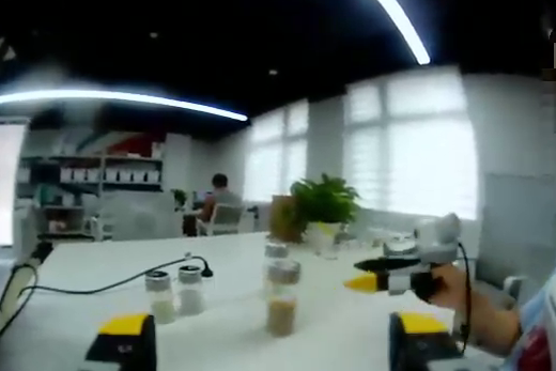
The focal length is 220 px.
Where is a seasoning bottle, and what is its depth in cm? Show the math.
Position in the image: (284, 272)
Endpoints: (268, 297), (296, 298)
Size in pixels = √((296 − 268)² + (298 − 297)²) = 28 px
Physical size ≈ 4.5 cm
Depth = focal length × physical size ÷ size in pixels = 220 × 4.5 ÷ 28 = 35.4 cm
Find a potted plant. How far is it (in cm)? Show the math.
Position in the image: (325, 205)
Endpoints: (291, 207), (356, 204)
Size in pixels = √((356 − 291)² + (207 − 204)²) = 65 px
Physical size ≈ 32.8 cm
Depth = focal length × physical size ÷ size in pixels = 220 × 32.8 ÷ 65 = 111.0 cm
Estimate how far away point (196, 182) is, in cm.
529.4
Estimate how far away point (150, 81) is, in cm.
280.4
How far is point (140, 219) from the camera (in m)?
1.31
